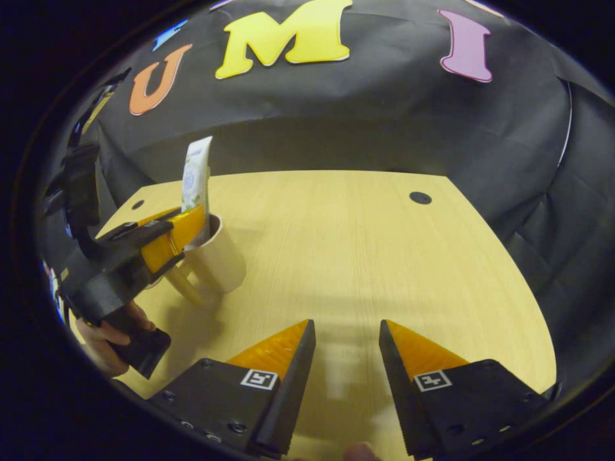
The cup at (220,262) closer than the desktop at (353,255)? (yes/no)
Answer:
yes
The point at (488,186) vs the point at (440,304), which is nearer the lens?
Answer:
the point at (440,304)
Which one is less deep in the scene, the point at (212,263) or the point at (362,135)?
Answer:
the point at (212,263)
Please report the distance between the lens and the point at (238,130). In inches, please. Roughly is fine.
Answer:
about 20 inches
